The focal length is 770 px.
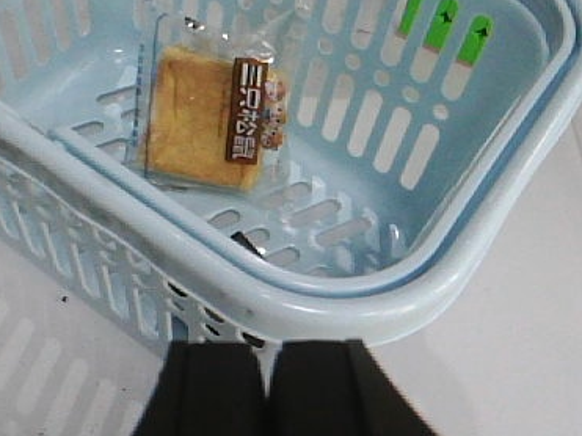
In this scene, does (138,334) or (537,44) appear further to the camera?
(138,334)

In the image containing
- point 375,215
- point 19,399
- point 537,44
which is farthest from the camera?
point 375,215

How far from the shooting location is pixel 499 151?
11.21 inches

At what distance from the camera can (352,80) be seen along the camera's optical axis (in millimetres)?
444

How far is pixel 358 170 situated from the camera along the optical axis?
484 mm

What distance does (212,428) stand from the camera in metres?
0.090

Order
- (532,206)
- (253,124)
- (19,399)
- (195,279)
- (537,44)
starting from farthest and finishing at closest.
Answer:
1. (532,206)
2. (253,124)
3. (19,399)
4. (537,44)
5. (195,279)

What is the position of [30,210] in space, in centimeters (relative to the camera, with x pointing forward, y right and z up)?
(36.3, -12.4, 0.3)

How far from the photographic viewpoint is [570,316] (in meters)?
0.473

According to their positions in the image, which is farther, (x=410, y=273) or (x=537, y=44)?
(x=537, y=44)

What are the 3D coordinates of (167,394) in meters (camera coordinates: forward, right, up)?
(0.098, -0.016, -0.022)

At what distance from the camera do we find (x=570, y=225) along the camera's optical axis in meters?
0.511

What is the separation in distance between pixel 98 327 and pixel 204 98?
5.54 inches

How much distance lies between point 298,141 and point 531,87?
0.202 meters

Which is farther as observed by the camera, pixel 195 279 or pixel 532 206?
pixel 532 206

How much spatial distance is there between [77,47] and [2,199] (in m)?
0.162

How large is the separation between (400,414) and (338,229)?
38.2 cm

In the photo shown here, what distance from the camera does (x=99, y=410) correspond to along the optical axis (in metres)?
0.397

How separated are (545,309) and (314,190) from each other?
15.4cm

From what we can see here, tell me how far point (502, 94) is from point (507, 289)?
0.146 meters

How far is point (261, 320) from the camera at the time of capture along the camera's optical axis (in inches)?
9.49

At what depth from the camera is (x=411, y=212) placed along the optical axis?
1.549ft

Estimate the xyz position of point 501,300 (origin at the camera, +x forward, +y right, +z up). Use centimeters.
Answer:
(47.1, 12.5, -4.9)
